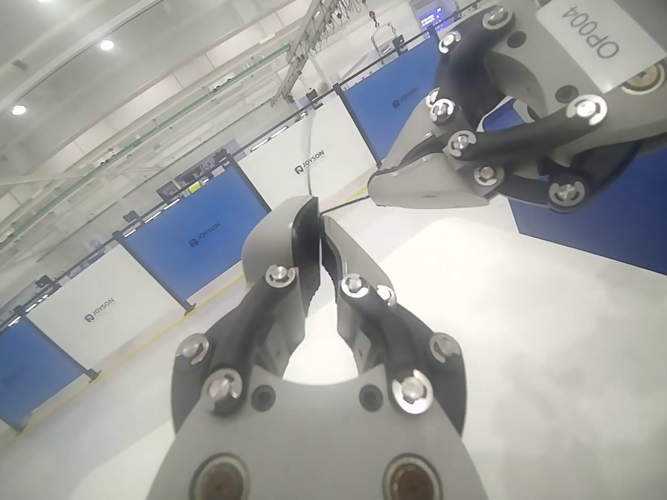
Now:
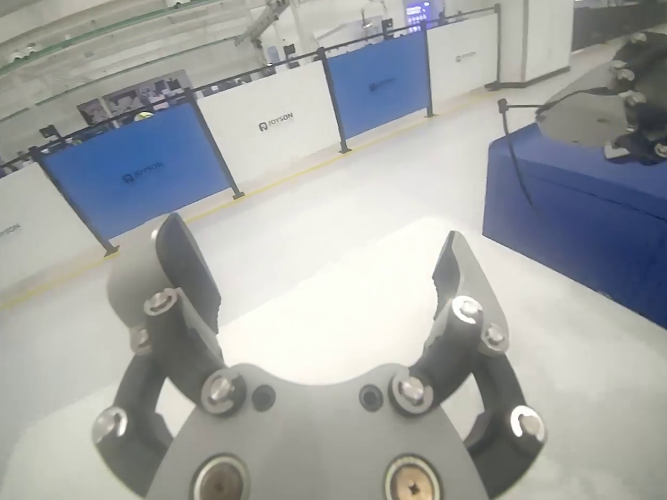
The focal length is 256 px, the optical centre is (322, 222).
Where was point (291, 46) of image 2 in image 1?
[313, 91]
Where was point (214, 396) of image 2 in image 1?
on the gripper
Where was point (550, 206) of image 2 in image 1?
hidden
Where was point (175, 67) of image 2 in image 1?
[226, 139]
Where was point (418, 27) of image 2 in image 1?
[427, 32]
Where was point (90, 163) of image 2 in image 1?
[164, 234]
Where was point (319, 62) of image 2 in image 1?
[337, 96]
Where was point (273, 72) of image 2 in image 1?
[299, 118]
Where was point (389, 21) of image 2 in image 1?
[400, 37]
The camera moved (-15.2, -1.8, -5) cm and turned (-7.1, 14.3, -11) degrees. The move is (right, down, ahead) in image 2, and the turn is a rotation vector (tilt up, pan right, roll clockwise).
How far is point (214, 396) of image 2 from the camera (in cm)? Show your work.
Match in image 1: it moves with the camera, so can't triangulate
Depth by eye: about 6.0 cm
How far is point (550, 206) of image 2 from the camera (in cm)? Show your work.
Match in image 1: hidden, so can't triangulate
Depth by eye: about 46.2 cm
